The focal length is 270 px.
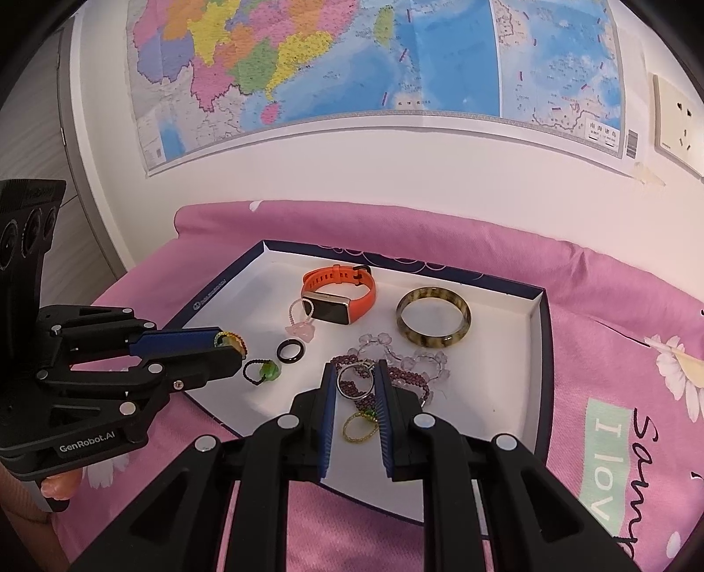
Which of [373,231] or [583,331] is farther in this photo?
[373,231]

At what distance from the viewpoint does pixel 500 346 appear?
0.603ft

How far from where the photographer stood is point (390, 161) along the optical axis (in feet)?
0.865

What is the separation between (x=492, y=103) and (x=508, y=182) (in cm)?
8.2

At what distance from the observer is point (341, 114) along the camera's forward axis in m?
0.248

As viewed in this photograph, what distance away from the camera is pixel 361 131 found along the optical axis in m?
0.254

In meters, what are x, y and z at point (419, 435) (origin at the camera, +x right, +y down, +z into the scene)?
(0.020, 0.040, 0.073)

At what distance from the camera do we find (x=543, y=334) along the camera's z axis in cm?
16.2

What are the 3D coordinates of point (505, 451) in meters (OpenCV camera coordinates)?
(0.044, 0.042, 0.060)

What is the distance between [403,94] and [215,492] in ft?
1.031

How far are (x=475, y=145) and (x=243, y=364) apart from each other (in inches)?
11.45

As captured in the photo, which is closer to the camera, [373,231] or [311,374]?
[311,374]

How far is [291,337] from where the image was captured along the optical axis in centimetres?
21.8

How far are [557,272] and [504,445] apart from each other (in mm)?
239

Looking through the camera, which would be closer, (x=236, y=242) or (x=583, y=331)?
(x=583, y=331)

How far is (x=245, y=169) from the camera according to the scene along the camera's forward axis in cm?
36.1

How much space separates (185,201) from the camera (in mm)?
495
